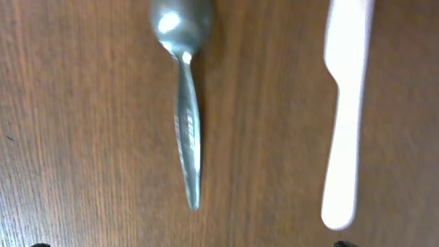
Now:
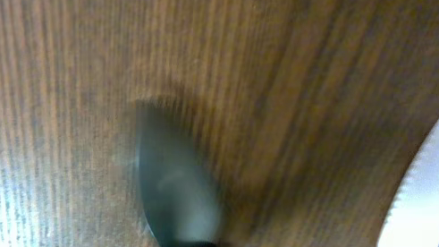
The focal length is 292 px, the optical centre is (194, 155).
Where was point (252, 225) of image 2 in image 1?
[244, 53]
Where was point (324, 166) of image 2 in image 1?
[282, 6]
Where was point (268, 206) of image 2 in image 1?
[252, 37]
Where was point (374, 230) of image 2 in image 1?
[323, 56]
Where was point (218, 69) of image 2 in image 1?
out of view
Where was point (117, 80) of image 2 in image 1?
out of view
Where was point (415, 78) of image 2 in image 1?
out of view
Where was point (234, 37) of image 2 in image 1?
out of view
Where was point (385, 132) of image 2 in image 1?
out of view
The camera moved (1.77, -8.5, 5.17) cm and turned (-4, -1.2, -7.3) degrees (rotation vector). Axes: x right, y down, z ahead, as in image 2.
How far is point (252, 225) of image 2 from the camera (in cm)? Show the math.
Match in image 1: (244, 53)
Lens distortion: small
With the camera's turn undone = (244, 53) rotated by (4, 1.2, 7.3) degrees = (266, 37)
Parallax in y = 37 - 225 = -188 px
Pixels from centre = 37 - 155 = -118 px
Depth = (focal length × move down - pixels from centre × move ahead) / parallax = (292 × (-8.5) - (-118) × 5.17) / (-188) = (-2482 - (-610.06)) / (-188) = -1871.94 / (-188) = 10.0 cm
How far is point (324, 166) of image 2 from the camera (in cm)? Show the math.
Match in image 1: (282, 6)
Lens distortion: small
With the camera's turn undone = (282, 6) rotated by (4, 1.2, 7.3) degrees = (313, -8)
Parallax in y = -8 - 166 = -174 px
Pixels from centre = -8 - 155 = -163 px
Depth = (focal length × move down - pixels from centre × move ahead) / parallax = (292 × (-8.5) - (-163) × 5.17) / (-174) = (-2482 - (-842.71)) / (-174) = -1639.29 / (-174) = 9.4 cm
